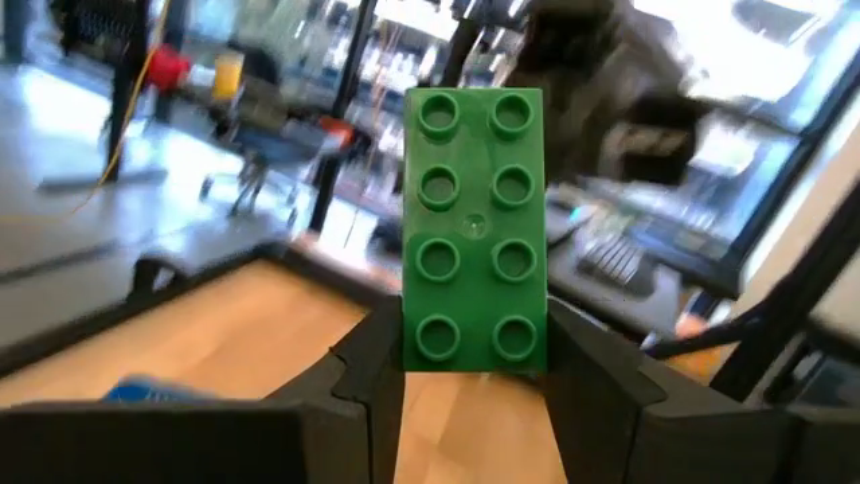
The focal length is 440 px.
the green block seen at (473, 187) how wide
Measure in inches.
1.3 in
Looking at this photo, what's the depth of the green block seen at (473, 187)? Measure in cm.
10.0 cm
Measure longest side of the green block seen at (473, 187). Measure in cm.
6.5 cm
